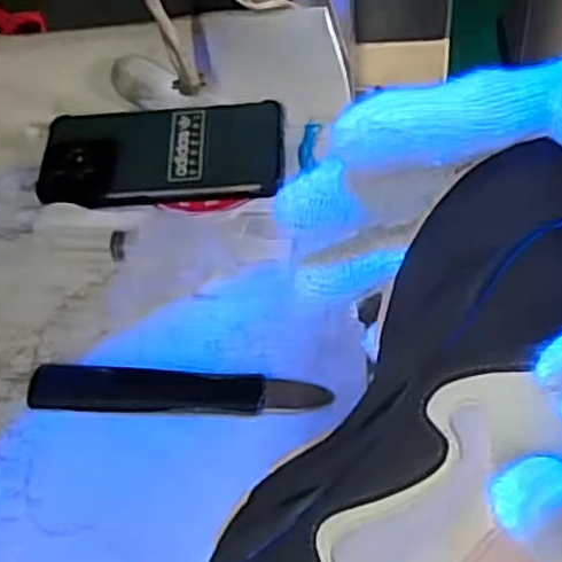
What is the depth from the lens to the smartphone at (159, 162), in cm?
55.1
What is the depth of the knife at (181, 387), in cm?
44.7
